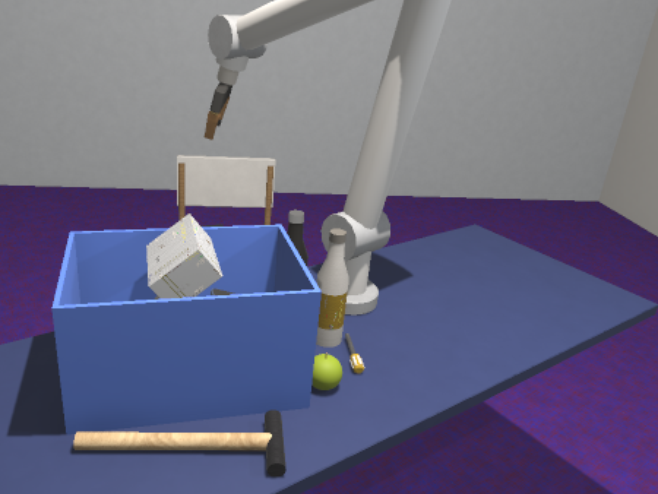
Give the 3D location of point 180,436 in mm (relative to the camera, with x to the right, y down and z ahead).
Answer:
(-218, 277, 833)

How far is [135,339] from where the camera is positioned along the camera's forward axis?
808 millimetres

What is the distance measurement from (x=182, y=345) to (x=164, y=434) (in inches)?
5.20

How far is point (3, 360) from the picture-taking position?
38.52 inches

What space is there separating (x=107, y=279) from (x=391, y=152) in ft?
1.884

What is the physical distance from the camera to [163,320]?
809 millimetres

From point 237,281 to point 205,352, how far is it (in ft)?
0.882

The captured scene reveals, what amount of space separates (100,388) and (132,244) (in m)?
0.281

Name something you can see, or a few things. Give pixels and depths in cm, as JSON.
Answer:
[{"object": "box", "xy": [182, 260], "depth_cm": 86.2}, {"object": "bottle", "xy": [332, 291], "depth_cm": 107.4}, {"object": "hammer", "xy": [198, 442], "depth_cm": 83.3}]

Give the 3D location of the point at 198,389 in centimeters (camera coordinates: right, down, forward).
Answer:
(-20.2, 22.0, 87.8)

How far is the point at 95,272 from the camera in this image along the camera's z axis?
101.0 cm

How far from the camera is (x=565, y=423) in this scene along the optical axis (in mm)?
2426

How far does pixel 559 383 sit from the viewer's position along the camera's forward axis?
105.04 inches

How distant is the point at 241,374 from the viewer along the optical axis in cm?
89.1

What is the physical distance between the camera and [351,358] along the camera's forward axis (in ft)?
3.526
